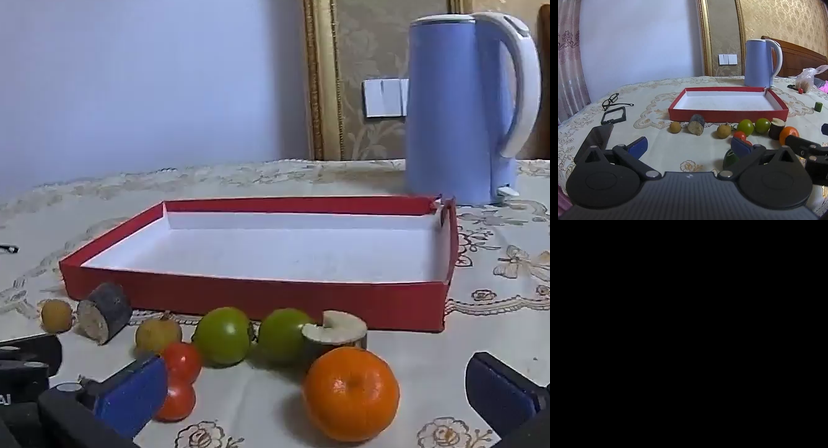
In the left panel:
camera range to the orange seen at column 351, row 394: 18.9 cm.
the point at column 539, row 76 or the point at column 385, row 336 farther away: The point at column 539, row 76.
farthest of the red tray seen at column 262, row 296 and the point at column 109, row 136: The point at column 109, row 136.
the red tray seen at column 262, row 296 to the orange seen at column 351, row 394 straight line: 11.6 cm.
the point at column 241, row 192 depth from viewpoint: 69.8 cm.
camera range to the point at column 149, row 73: 112.0 cm.
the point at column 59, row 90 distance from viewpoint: 113.1 cm.
